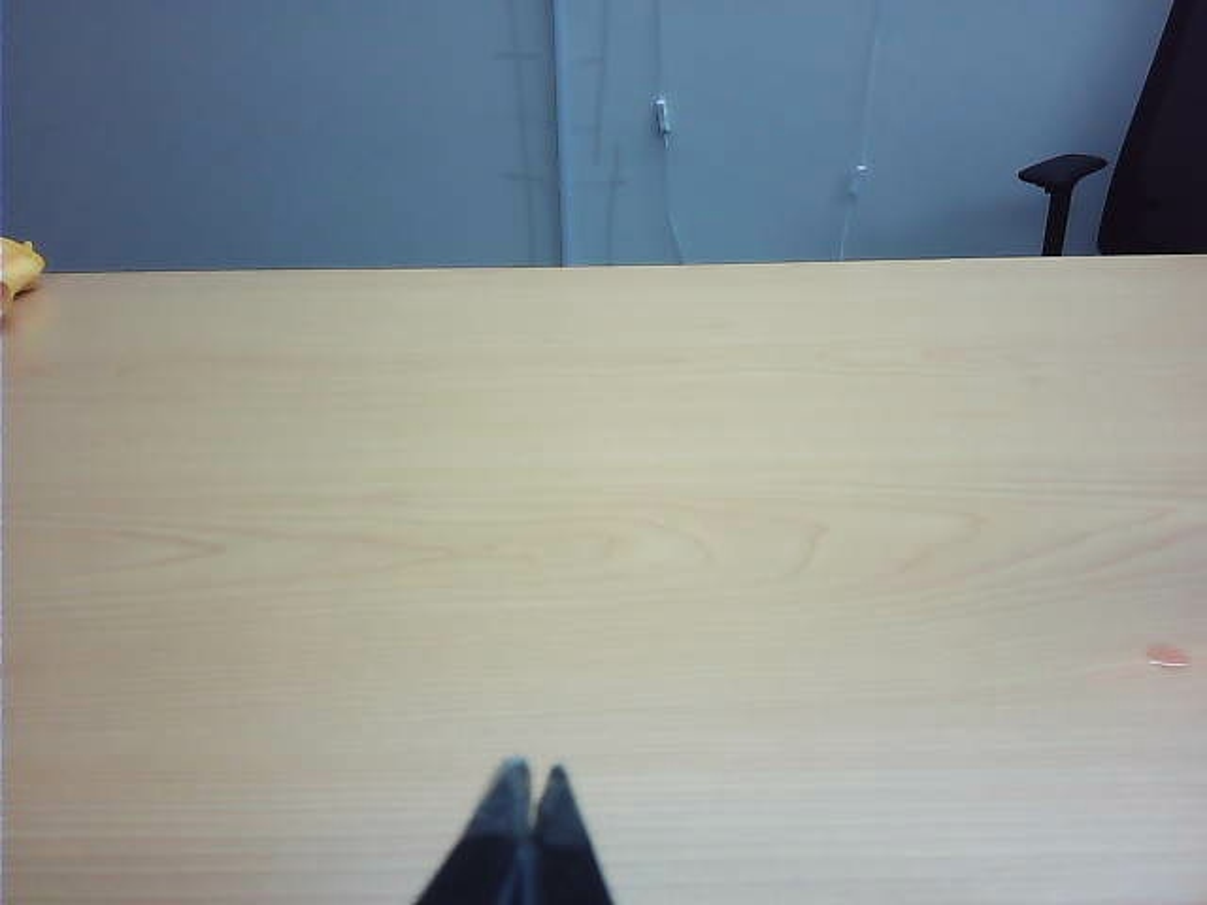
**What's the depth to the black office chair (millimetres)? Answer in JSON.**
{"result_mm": 1546}

